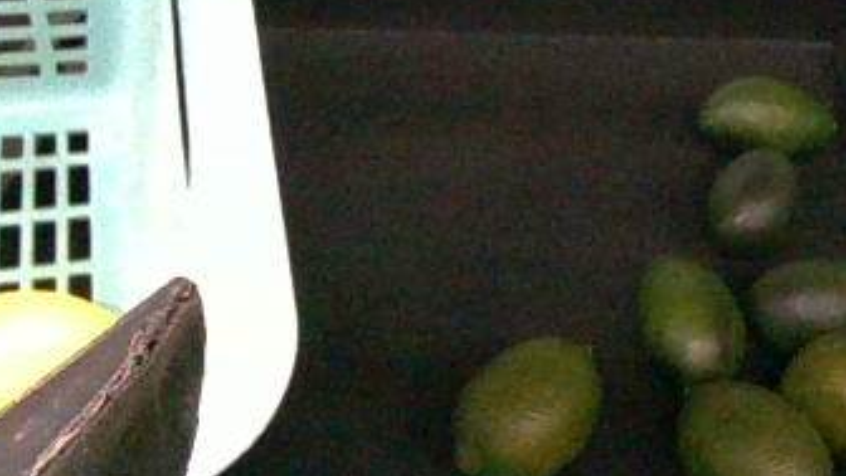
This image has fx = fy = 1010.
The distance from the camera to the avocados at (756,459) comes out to 48 centimeters.
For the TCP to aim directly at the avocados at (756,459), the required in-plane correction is 10 centimeters right and 32 centimeters down.
